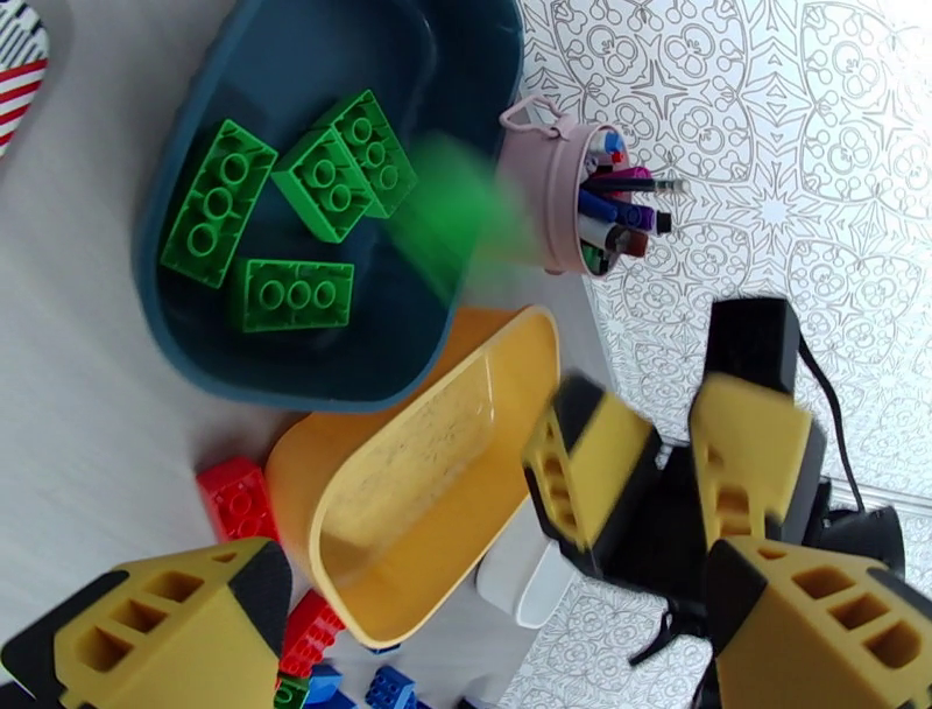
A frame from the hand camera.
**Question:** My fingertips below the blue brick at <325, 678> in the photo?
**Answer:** No.

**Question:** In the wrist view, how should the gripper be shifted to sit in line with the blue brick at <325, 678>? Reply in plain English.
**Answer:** Aligning the claw with the blue brick at <325, 678> in the gripper's own frame takes 12 cm left and 28 cm down.

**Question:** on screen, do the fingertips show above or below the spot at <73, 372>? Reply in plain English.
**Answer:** The fingertips appear below the spot at <73, 372> in the camera image.

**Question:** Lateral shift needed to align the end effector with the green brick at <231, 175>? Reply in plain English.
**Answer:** The lateral move that lines the hand up with the green brick at <231, 175> is 11 cm left.

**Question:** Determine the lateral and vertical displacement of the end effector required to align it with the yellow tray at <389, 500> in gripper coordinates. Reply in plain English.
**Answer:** The alignment correction needed for the yellow tray at <389, 500> in the end effector's frame is 7 cm left and 17 cm down.

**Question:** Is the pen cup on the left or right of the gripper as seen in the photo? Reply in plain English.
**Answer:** Relative to the gripper, the pen cup is on the right.

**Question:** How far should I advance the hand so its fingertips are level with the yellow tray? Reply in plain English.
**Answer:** The approach-axis offset between the TCP and the yellow tray is 19 cm.

